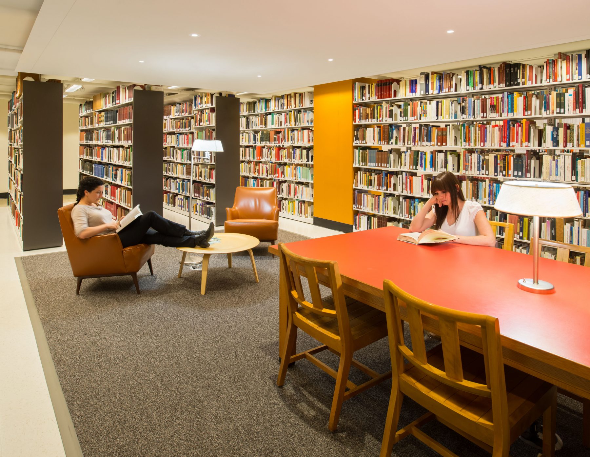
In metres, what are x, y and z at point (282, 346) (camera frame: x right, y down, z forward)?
(-0.07, 0.70, 2.53)

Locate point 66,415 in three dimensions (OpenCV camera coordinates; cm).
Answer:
(-117, 96, 217)

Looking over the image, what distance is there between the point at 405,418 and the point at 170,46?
12.7 ft

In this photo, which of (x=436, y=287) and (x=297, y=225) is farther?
(x=297, y=225)

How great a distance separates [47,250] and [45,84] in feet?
6.92

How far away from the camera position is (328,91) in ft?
22.5

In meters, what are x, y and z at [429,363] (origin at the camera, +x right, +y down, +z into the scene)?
(0.55, 0.55, 1.73)

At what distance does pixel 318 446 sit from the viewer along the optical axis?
194cm

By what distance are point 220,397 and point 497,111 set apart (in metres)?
4.19

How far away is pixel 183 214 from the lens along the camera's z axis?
8469mm

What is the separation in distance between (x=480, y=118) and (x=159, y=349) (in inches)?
164

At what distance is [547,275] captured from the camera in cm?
200

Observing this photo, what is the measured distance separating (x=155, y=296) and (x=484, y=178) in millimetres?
3905

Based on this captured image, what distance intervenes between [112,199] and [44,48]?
12.8ft

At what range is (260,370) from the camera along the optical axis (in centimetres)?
260

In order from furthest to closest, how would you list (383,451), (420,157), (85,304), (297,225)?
1. (297,225)
2. (420,157)
3. (85,304)
4. (383,451)

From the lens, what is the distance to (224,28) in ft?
11.8

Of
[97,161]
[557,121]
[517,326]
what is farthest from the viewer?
[97,161]

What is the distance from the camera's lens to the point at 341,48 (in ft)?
13.9

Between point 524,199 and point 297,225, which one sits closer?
point 524,199

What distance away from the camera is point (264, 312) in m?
3.54

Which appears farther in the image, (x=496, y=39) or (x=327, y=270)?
(x=496, y=39)

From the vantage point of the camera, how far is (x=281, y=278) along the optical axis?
2.49 meters
